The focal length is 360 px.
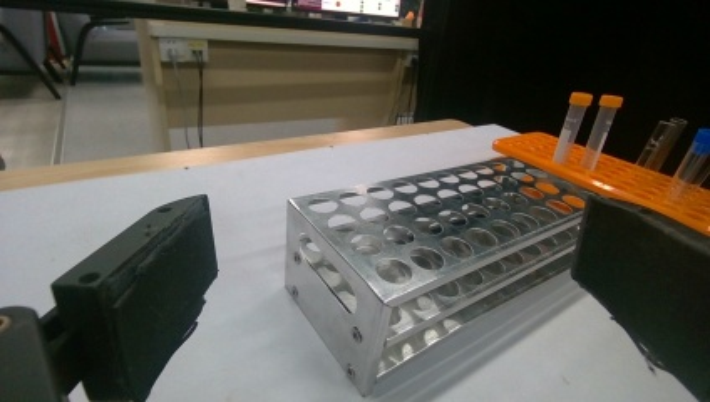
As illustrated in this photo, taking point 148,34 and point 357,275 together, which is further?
point 148,34

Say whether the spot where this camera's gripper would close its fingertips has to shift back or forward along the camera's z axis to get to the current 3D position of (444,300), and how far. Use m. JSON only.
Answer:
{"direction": "forward", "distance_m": 0.098}

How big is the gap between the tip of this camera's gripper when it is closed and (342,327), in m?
0.119

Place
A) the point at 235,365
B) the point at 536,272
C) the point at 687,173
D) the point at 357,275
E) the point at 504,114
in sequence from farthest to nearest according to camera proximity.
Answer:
the point at 504,114, the point at 687,173, the point at 536,272, the point at 235,365, the point at 357,275

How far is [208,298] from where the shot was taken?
0.253m

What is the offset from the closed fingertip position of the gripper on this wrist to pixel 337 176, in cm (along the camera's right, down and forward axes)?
(-3.1, -3.2, 33.5)

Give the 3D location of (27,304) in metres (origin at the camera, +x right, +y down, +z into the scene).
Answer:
(-0.205, 0.064, 0.226)

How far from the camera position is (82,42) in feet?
10.852

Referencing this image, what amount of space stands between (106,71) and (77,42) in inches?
14.27

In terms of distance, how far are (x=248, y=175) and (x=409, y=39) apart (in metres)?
1.662

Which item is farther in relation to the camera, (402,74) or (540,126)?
(402,74)

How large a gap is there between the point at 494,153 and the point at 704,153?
28.1cm

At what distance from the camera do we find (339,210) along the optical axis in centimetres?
23.0

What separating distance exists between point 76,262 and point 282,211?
0.550 feet

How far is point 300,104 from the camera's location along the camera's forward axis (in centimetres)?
180.7

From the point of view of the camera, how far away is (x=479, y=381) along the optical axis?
0.716 feet

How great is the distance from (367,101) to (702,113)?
1.367 m

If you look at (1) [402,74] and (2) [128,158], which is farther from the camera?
(1) [402,74]

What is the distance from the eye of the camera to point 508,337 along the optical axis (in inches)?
9.88

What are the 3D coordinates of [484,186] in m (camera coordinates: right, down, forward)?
(0.104, -0.012, 0.290)

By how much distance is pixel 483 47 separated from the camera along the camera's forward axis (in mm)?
1470

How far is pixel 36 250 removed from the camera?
0.886 ft

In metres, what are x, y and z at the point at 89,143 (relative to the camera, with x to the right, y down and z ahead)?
(-1.517, -0.333, 2.064)

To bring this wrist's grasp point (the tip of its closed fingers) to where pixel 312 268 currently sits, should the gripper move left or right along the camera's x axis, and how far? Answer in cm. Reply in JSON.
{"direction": "left", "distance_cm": 3.6}

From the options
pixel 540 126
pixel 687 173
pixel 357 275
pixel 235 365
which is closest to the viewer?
pixel 357 275

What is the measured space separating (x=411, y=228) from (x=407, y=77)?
1.883m

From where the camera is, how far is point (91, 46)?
3376 mm
